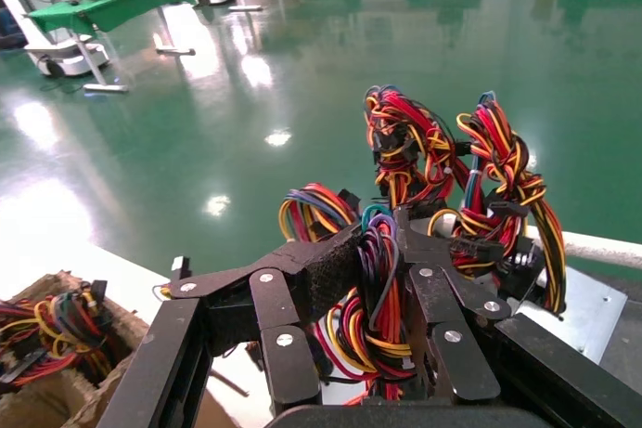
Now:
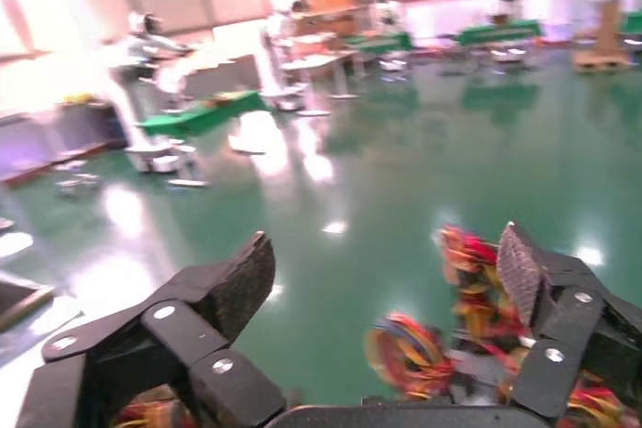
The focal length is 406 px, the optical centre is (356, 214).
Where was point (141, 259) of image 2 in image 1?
[61, 173]
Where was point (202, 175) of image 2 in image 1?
[120, 78]
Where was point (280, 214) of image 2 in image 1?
[215, 122]
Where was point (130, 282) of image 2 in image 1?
[54, 199]
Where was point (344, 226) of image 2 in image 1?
[288, 135]
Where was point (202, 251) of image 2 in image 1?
[130, 162]
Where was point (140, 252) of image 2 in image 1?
[59, 166]
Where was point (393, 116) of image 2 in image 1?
[334, 13]
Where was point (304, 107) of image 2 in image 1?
[234, 0]
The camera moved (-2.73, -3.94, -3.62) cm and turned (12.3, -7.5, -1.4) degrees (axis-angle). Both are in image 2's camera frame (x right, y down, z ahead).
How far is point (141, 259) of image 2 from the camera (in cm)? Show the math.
Match in image 1: (61, 173)
Lens distortion: small
Without the rotation = (61, 173) rotated by (-12.3, 7.5, 1.4) degrees = (136, 254)
Parallax in x = 136 − 141 = -5 px, too small to triangulate
Depth by eye ≈ 279.8 cm
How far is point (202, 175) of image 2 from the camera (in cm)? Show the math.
Match in image 1: (120, 78)
Lens distortion: small
Without the rotation = (120, 78) rotated by (-12.3, 7.5, 1.4) degrees = (197, 171)
Parallax in x = 197 − 202 = -5 px, too small to triangulate
Depth by eye ≈ 395.8 cm
